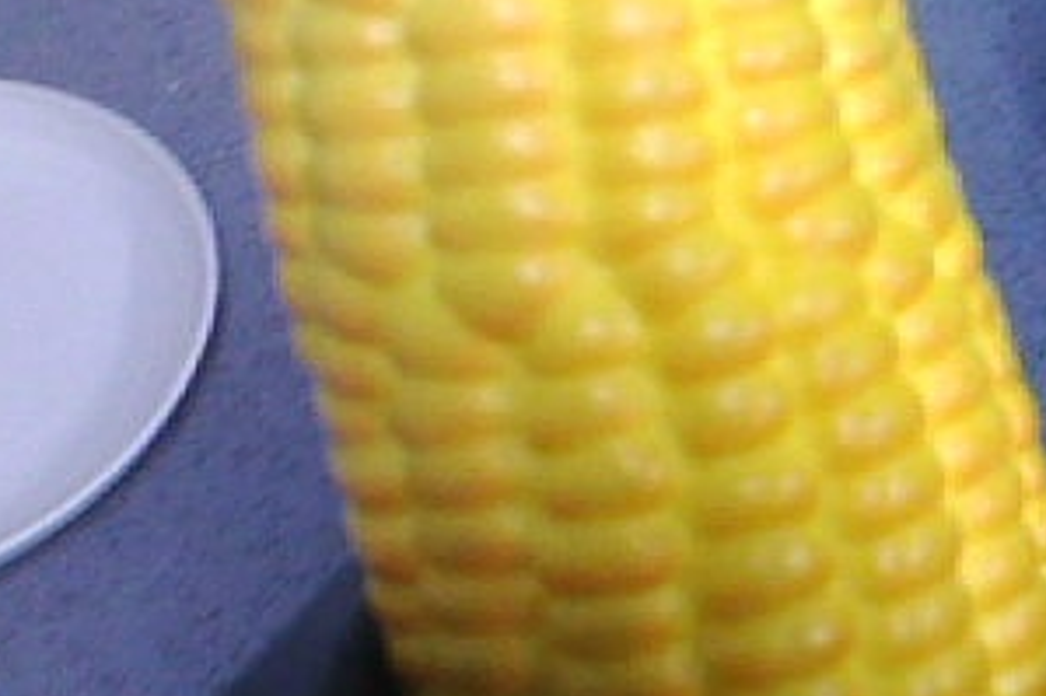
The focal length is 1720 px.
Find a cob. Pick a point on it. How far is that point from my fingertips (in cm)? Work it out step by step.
Where the fingertips would meet: pixel (754, 666), depth ≈ 12.0 cm
Cob: pixel (711, 540), depth ≈ 9.3 cm
Ahead = object depth - fingertip depth = 9.3 - 12.0 = -2.7 cm
Right of the fingertips ≈ -0.2 cm
Down from the fingertips ≈ -1.4 cm
Distance = √(ahead² + right² + down²) = √((-2.7)² + (-0.2)² + (-1.4)²) = 3.0 cm
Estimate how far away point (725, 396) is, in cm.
9.2
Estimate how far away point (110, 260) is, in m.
0.544
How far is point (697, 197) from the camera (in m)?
0.091
